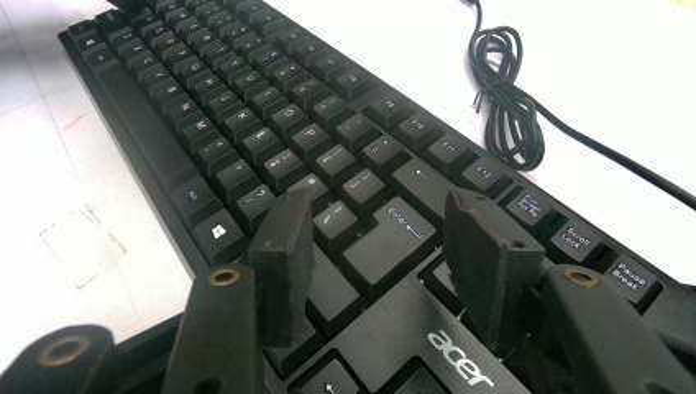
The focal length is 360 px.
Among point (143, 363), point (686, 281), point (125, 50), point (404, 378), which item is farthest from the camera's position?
point (125, 50)

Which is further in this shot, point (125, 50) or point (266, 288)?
point (125, 50)

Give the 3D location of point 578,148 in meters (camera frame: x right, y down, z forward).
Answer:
(0.119, -0.025, 0.183)

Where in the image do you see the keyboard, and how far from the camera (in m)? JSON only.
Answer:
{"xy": [247, 105], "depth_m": 0.190}

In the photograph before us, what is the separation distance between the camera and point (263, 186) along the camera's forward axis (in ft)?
0.500

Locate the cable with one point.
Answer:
(504, 91)

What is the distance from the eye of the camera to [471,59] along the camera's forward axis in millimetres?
222

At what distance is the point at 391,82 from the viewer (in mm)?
221

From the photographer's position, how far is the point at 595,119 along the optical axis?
19.5 cm

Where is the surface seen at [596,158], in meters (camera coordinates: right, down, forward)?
(0.126, -0.019, 0.178)

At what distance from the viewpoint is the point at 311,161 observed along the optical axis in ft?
0.530

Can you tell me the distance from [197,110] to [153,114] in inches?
1.01

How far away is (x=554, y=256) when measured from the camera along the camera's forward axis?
0.420 ft

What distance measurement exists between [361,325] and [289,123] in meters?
0.100

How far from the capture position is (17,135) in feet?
0.691

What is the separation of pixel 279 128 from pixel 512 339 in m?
0.134

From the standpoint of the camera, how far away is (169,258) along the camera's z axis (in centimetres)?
15.7

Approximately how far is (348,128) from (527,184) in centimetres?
8.0

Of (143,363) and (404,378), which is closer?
(143,363)
